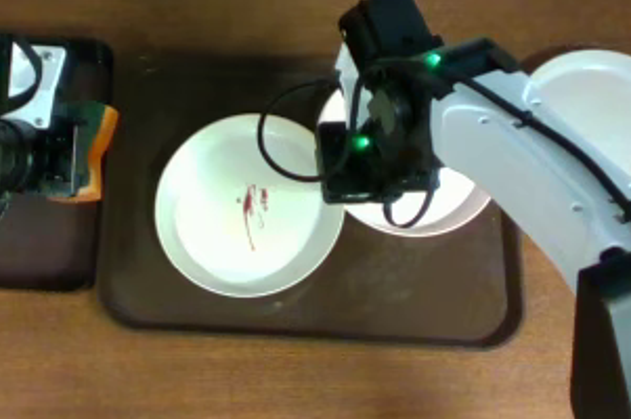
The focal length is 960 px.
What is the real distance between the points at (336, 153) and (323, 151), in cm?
1.1
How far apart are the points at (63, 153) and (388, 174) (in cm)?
26.3
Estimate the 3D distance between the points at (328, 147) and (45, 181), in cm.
23.6
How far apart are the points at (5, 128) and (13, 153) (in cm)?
2.2
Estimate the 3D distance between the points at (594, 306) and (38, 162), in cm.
44.7
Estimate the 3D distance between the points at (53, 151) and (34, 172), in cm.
2.4
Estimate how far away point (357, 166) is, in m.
0.794
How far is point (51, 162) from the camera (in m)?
0.780
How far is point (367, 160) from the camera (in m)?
0.774
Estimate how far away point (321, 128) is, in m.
0.806
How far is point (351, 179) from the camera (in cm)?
79.6
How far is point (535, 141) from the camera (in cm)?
55.8
